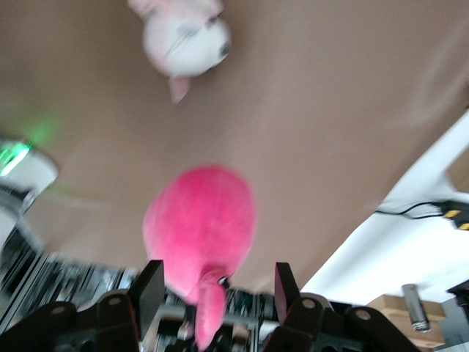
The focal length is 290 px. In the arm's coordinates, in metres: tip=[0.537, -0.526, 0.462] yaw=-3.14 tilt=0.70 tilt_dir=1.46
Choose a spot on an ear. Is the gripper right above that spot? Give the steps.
Ear: pixel (212, 298)
Going straight down, the gripper lands at: (252, 28)
Offset right in the picture ≈ -0.019 m
Offset up in the picture ≈ -0.123 m
Picture right, in the arm's axes = (cos(yaw), sin(yaw)) = (cos(-3.14), sin(-3.14)) = (-1.000, -0.002)
Picture up, in the arm's axes = (-sin(yaw), cos(yaw)) = (0.002, -1.000)
Move = offset right · picture right + offset up · picture up = -0.019 · (-1.000, -0.002) + (-0.123) · (0.002, -1.000) = (0.019, 0.123) m
New position = tip + move = (0.537, -0.526) + (0.019, 0.123) = (0.556, -0.403) m
Length of the move = √(0.019² + 0.123²) = 0.124 m
Lined up (within 0.02 m)? 0.124 ≥ 0.02, so no
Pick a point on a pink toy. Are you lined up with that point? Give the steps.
Pink toy: pixel (199, 221)
Going straight down, the gripper lands at: (252, 28)
Offset right in the picture ≈ -0.044 m
Offset up in the picture ≈ -0.106 m
Picture right, in the arm's axes = (cos(yaw), sin(yaw)) = (cos(-3.14), sin(-3.14)) = (-1.000, -0.002)
Picture up, in the arm's axes = (-sin(yaw), cos(yaw)) = (0.002, -1.000)
Move = offset right · picture right + offset up · picture up = -0.044 · (-1.000, -0.002) + (-0.106) · (0.002, -1.000) = (0.044, 0.106) m
New position = tip + move = (0.537, -0.526) + (0.044, 0.106) = (0.581, -0.420) m
Length of the move = √(0.044² + 0.106²) = 0.115 m
Lined up (within 0.02 m)? 0.115 ≥ 0.02, so no
